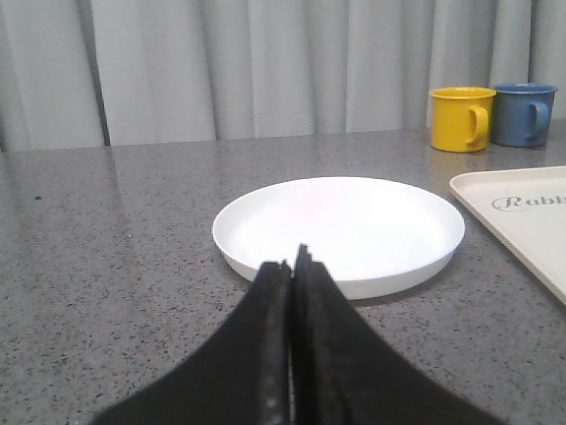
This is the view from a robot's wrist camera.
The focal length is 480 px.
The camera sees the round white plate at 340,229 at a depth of 15.4 inches.
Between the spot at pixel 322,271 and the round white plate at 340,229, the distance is 11.1 inches.
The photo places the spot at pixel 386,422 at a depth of 2.3 inches.
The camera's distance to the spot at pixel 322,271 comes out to 4.4 inches.
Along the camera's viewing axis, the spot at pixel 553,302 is 11.1 inches out.
